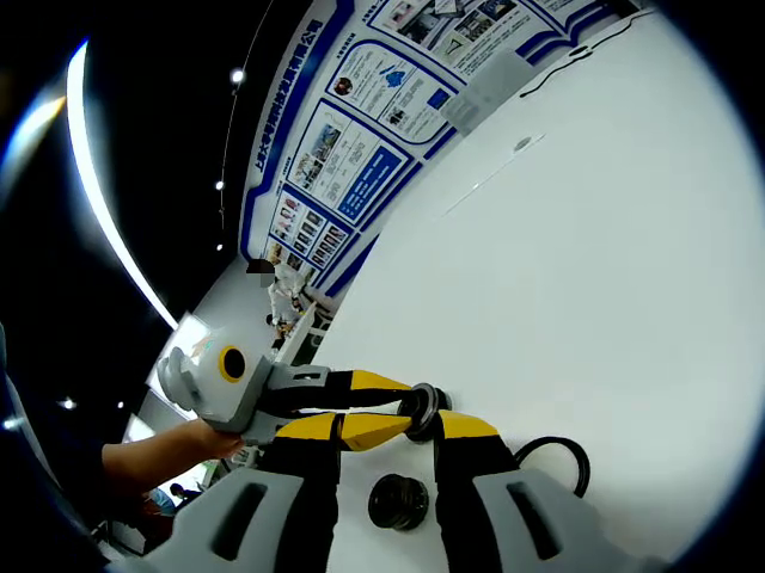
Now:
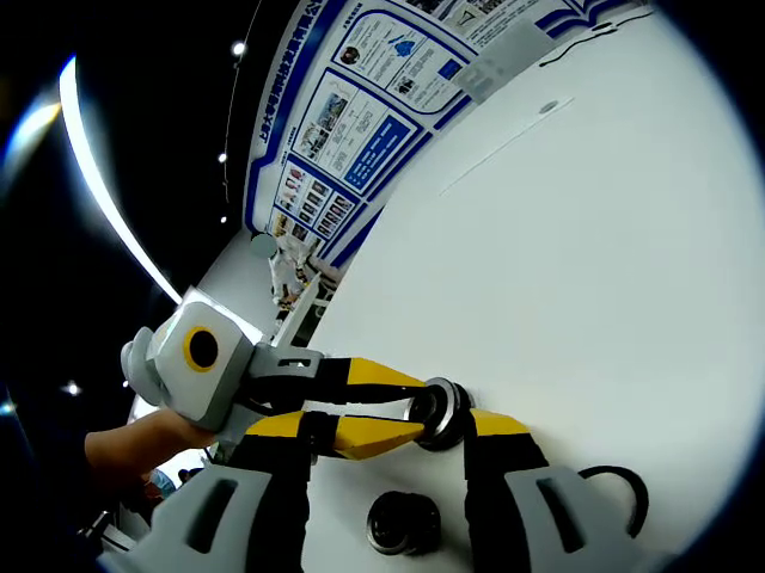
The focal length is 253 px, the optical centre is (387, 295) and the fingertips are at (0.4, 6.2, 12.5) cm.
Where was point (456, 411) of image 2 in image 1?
[434, 408]
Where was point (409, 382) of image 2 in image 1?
[399, 387]
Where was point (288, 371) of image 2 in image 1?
[303, 383]
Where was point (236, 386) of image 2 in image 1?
[257, 396]
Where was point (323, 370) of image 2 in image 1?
[330, 381]
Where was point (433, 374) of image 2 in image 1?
[418, 380]
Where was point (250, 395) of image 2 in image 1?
[269, 404]
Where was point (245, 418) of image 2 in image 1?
[267, 422]
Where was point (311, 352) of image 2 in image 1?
[320, 368]
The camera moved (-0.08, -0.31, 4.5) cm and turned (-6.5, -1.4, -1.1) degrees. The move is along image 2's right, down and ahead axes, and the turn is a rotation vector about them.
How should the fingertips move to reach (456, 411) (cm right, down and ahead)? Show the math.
In image 1: (434, 408)
Lens distortion: small
With the camera's turn undone = (434, 408) rotated by (6.5, 1.4, 1.1) degrees = (436, 376)
Disparity in y = 376 - 411 = -35 px
Pixels from centre = 376 - 295 = 81 px
Depth = (focal length * move down - pixels from centre * move ahead) / disparity = (253 * (-0.31) - 81 * 4.5) / (-35) = (-78.43 - 364.5) / (-35) = -442.93 / (-35) = 12.7 cm
Right of the camera: about 3.8 cm
Down from the camera: about 6.5 cm
From the fingertips = (right, down, depth) - fingertips = (3.8, 6.5, 12.7) - (0.4, 6.2, 12.5) = (3.4, 0.3, 0.2) cm
Between the fingers? maybe
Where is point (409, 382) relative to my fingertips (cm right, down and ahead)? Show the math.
In image 1: (399, 387)
Lens distortion: small
With the camera's turn undone = (399, 387) rotated by (6.5, 1.4, 1.1) degrees = (403, 356)
Disparity in y = 356 - 382 = -26 px
Pixels from centre = 356 - 295 = 61 px
Depth = (focal length * move down - pixels from centre * move ahead) / disparity = (253 * (-0.31) - 61 * 4.5) / (-26) = (-78.43 - 274.5) / (-26) = -352.93 / (-26) = 13.6 cm
Right of the camera: about 1.2 cm
Down from the camera: about 4.9 cm
From the fingertips = (right, down, depth) - fingertips = (1.2, 4.9, 13.6) - (0.4, 6.2, 12.5) = (0.8, -1.3, 1.1) cm
Between the fingers? maybe
